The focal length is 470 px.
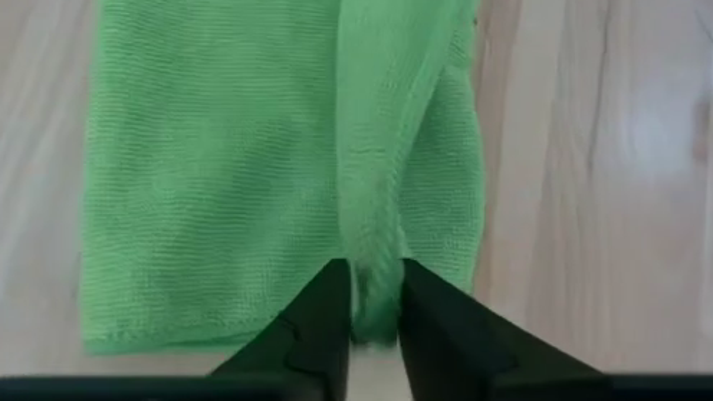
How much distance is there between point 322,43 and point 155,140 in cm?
7.5

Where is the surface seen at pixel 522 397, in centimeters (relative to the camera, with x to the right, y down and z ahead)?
(1.7, 2.1, 4.9)

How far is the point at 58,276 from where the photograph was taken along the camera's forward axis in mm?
164

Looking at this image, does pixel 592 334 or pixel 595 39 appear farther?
pixel 595 39

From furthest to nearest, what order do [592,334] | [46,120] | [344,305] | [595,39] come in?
1. [595,39]
2. [592,334]
3. [46,120]
4. [344,305]

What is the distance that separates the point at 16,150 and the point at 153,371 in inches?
3.84

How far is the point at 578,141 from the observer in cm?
23.2

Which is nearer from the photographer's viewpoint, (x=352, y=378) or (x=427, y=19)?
(x=427, y=19)

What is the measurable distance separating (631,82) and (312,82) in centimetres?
17.3

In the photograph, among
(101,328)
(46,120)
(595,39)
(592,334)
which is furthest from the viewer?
(595,39)

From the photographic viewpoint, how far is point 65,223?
0.167 metres

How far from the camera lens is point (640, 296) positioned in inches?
8.90

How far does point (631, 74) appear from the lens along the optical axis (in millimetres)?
248

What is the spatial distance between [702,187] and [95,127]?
11.21 inches

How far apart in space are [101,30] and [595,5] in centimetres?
23.9

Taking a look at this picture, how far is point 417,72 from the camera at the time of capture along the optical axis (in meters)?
0.146

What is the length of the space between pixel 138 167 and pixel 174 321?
0.182 ft

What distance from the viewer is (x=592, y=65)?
0.242 metres

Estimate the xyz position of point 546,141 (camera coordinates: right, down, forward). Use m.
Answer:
(0.091, -0.028, 0.227)

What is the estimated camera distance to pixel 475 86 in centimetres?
22.2

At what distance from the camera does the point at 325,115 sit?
0.581 ft

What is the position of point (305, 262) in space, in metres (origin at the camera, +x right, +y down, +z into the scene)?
(-0.019, 0.022, 0.166)

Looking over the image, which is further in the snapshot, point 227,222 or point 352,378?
point 352,378
